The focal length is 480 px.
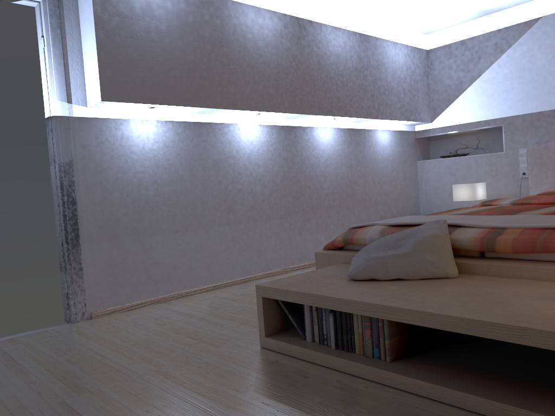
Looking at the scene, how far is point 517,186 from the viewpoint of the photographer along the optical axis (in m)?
4.90

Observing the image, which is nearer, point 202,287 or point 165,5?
point 165,5

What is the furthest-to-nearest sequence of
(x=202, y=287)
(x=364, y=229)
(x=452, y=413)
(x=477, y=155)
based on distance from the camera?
(x=477, y=155) → (x=202, y=287) → (x=364, y=229) → (x=452, y=413)

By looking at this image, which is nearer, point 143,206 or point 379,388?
point 379,388

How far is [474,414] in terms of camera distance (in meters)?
1.52

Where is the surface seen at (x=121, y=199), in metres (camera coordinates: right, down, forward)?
(-1.06, -0.06, 3.27)

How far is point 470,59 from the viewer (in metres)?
5.15

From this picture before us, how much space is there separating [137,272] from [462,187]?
3218 millimetres

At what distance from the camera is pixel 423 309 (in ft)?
5.45

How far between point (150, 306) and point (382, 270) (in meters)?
1.84

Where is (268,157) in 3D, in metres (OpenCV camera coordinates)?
(-0.08, -0.44, 4.16)

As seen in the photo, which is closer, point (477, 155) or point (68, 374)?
point (68, 374)

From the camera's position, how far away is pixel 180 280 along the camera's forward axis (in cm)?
356

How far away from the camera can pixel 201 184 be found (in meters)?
3.70

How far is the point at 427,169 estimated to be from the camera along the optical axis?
5636 mm

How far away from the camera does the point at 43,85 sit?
302 centimetres

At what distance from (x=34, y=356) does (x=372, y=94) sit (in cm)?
372

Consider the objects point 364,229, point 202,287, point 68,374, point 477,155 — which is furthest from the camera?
point 477,155

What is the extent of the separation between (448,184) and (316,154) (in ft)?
6.00

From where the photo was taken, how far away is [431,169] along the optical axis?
560cm

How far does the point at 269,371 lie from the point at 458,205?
403 cm

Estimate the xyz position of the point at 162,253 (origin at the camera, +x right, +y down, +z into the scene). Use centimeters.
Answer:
(-83, 33, 347)

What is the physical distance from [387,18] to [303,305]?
3.68 m
